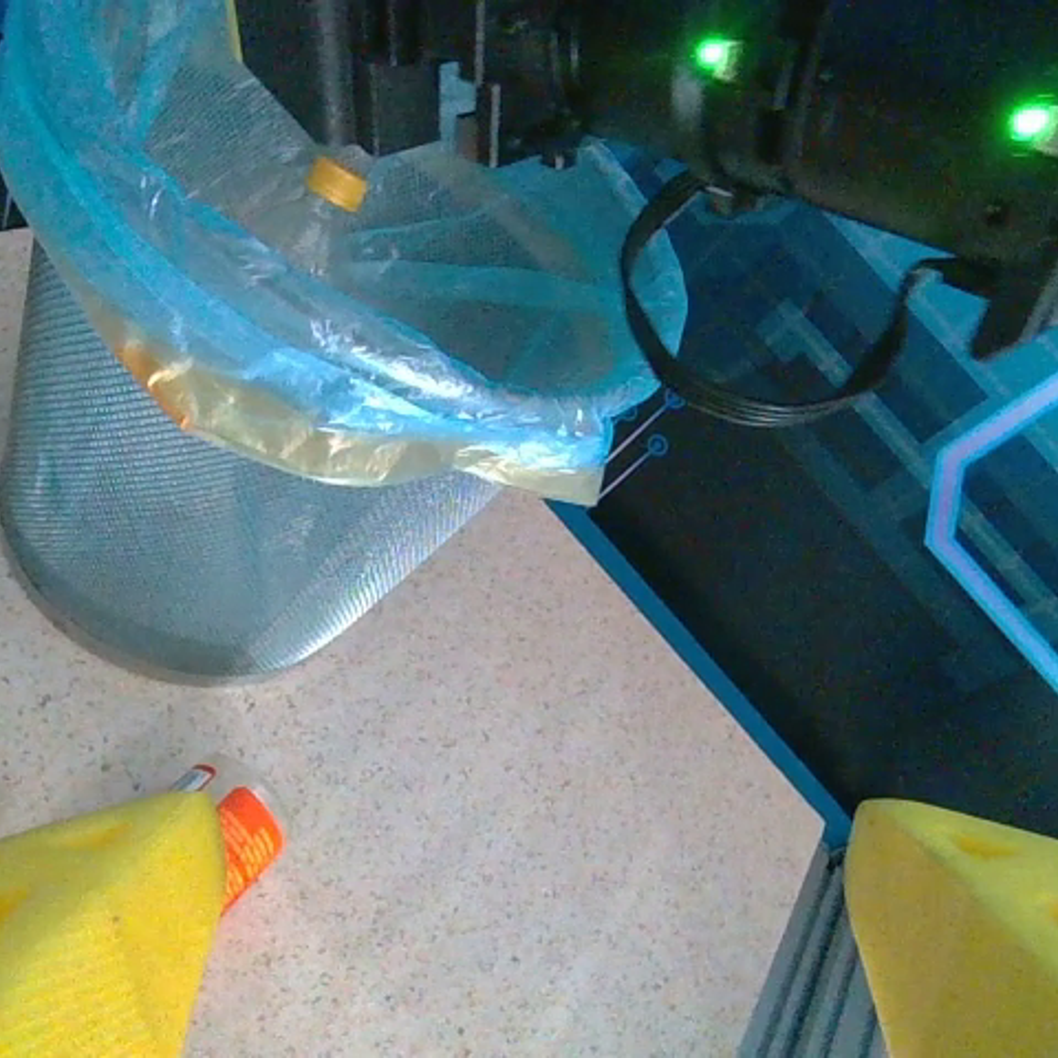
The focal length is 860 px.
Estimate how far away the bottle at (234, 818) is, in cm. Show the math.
Physical span ≈ 5.9 cm
Edge pixels: (209, 757), (259, 877)
Apparent span = √((259 - 209)² + (877 - 757)²) = 130 px
Depth = focal length · physical span / apparent span = 860 · 5.9 / 130 = 39.0 cm
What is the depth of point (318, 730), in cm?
49.0
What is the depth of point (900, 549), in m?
0.609
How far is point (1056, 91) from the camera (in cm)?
12.8
